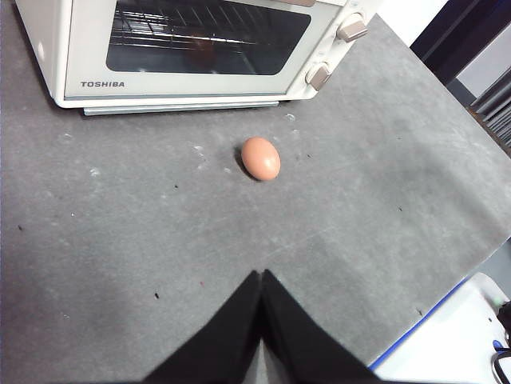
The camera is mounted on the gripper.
how far r the fingers from the oven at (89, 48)
Give it in mm. No need to be exact.
~285 mm

